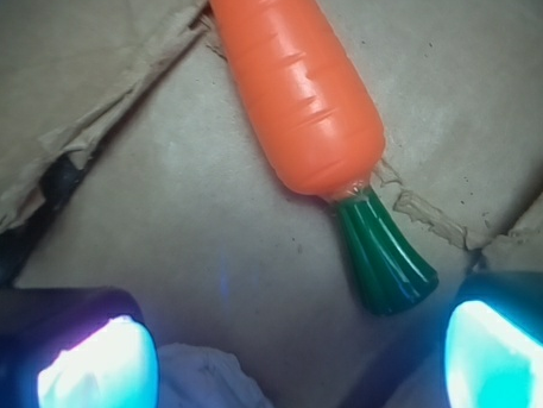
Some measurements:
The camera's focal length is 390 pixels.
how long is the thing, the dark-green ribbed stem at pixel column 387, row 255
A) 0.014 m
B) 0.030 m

B) 0.030 m

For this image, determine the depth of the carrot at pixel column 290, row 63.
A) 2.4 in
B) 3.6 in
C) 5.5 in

B) 3.6 in

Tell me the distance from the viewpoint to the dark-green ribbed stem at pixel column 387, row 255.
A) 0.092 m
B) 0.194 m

A) 0.092 m

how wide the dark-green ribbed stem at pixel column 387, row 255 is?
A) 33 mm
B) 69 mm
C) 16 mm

C) 16 mm

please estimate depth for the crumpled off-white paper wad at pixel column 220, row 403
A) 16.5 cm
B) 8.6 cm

B) 8.6 cm

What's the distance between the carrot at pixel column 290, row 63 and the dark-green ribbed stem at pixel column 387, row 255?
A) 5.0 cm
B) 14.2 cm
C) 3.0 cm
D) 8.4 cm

A) 5.0 cm

